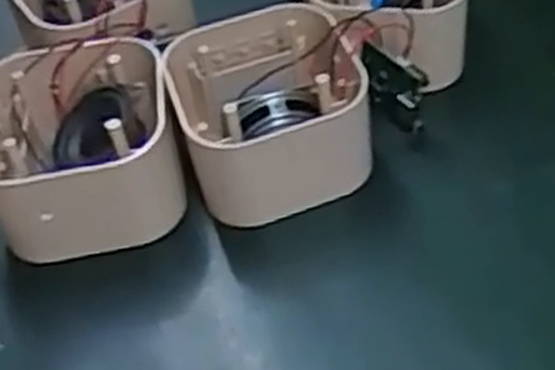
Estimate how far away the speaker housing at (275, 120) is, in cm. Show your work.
Endpoints: (247, 12), (312, 209)
Real span ~ 10.4 cm
Span in pixels = sqrt((312 - 247)**2 + (209 - 12)**2) = 207 px
Focal length ~ 960 px
Distance = focal length * real span / span in pixels = 960 * 10.4 / 207 = 48.2 cm
